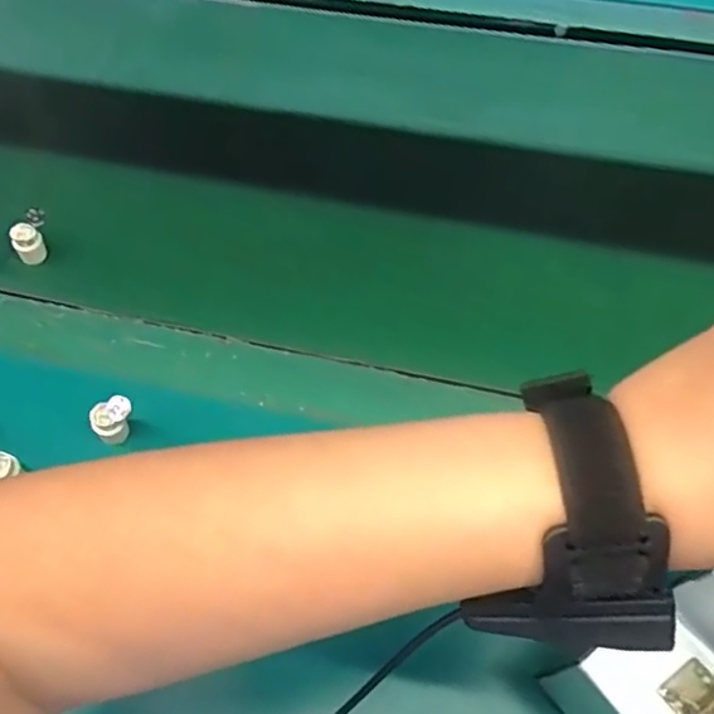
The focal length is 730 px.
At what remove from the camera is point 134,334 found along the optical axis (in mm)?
502

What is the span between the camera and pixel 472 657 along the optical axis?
395mm

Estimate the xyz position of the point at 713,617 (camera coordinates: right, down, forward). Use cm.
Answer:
(16.6, 12.3, 35.2)

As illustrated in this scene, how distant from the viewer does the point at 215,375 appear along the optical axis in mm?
492

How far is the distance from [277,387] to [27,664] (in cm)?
29.9

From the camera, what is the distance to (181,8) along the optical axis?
0.704 meters

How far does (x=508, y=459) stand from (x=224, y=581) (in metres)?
0.095

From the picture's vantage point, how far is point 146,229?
0.746 m

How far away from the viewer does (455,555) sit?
0.721 feet

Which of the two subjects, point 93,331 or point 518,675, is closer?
point 518,675

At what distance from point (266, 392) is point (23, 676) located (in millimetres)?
298

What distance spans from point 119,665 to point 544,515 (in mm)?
139

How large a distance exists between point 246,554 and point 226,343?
306 mm

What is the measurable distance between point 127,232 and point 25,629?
58.5cm

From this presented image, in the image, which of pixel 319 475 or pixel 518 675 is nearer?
pixel 319 475

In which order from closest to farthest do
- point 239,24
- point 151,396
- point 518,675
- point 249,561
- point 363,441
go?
point 249,561 < point 363,441 < point 518,675 < point 151,396 < point 239,24

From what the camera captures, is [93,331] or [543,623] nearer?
[543,623]

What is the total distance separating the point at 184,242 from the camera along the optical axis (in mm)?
777

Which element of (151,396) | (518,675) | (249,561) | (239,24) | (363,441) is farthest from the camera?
(239,24)

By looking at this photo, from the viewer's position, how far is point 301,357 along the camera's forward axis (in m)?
0.500

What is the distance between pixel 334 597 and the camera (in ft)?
0.726

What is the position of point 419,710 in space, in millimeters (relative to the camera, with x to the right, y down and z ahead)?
(34, 193, 387)

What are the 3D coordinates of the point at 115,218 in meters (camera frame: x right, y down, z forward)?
(-0.240, -0.136, 0.719)
